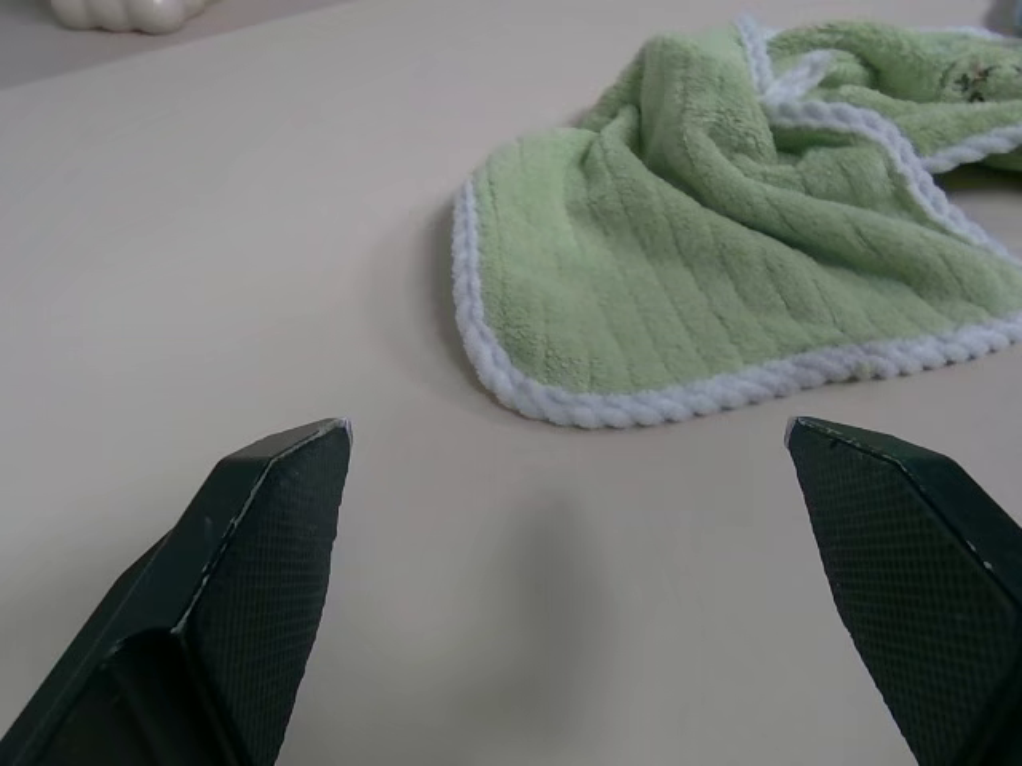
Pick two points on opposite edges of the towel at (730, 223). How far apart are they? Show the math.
Real size ~ 18.4 cm
Endpoints: (455, 223), (974, 223)
Size in pixels = 974 - 455 = 519 px
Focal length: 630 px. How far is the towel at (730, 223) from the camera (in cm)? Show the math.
Depth = focal length * real size / size in pixels = 630 * 18.4 / 519 = 22.3 cm
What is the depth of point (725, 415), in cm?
17.4
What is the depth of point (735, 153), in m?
0.215
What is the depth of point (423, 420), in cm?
17.5
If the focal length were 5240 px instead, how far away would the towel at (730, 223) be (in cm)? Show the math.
Depth = focal length * real size / size in pixels = 5240 * 18.4 / 519 = 185.8 cm
